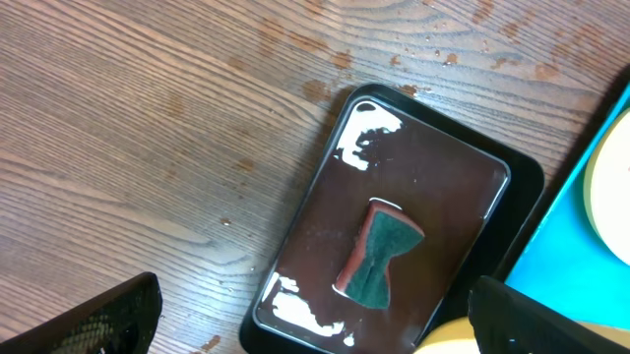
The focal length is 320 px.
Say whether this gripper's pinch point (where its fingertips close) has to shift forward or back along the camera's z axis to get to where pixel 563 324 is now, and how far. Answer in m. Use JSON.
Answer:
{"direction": "back", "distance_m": 0.030}

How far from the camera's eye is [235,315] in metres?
0.33

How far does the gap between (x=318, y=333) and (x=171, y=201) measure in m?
0.20

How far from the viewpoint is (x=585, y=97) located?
300 millimetres

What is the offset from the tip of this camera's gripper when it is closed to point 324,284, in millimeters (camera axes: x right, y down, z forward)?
(9, 75, 229)

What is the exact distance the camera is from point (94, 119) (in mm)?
297

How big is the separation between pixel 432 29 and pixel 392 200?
0.528 feet

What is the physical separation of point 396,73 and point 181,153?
0.21m

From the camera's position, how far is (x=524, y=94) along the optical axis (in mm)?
299

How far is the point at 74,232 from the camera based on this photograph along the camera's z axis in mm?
315

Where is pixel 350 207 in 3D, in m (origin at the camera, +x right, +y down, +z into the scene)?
(0.034, 0.030, 0.312)

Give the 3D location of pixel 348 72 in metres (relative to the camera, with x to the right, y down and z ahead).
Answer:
(0.030, -0.097, 0.294)

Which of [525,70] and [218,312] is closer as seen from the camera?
[525,70]

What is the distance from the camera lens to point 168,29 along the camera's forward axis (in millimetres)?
285

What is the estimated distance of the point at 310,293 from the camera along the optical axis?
325 mm

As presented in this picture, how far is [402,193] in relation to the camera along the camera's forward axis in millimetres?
310

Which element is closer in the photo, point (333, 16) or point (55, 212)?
point (333, 16)

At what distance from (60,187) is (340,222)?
0.27 metres

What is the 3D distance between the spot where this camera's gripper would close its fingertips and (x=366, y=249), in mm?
213

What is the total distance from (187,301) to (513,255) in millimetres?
335

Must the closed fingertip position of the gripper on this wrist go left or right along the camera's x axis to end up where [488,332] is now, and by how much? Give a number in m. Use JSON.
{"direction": "right", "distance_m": 0.048}

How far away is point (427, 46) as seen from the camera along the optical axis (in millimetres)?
291

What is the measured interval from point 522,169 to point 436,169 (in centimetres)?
7.5

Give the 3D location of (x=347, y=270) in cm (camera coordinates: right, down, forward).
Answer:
(3.1, 9.1, 31.2)
